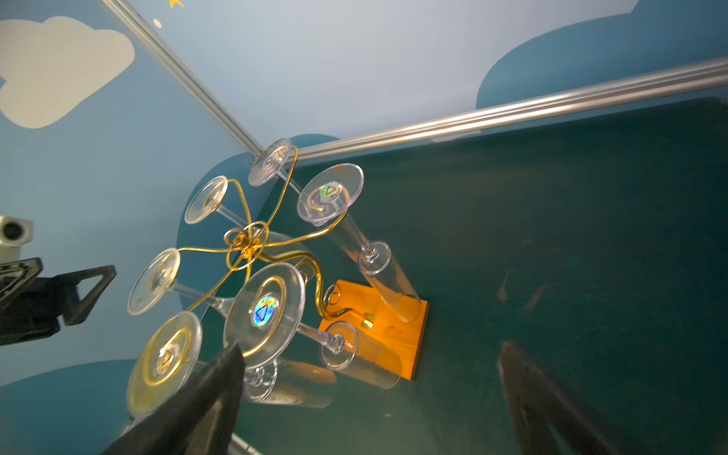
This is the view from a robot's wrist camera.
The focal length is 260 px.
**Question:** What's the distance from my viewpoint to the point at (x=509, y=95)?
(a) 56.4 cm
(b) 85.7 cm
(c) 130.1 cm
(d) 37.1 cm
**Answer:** (a) 56.4 cm

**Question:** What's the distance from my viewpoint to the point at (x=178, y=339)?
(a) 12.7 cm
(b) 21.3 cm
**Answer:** (b) 21.3 cm

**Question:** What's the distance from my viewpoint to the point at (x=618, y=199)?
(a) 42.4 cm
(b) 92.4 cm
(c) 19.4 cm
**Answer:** (a) 42.4 cm

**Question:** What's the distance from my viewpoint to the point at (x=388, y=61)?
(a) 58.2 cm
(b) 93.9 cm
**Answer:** (a) 58.2 cm

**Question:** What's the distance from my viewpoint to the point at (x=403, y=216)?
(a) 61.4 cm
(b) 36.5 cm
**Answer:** (a) 61.4 cm

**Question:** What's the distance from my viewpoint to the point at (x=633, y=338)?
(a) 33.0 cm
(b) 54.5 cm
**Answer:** (a) 33.0 cm

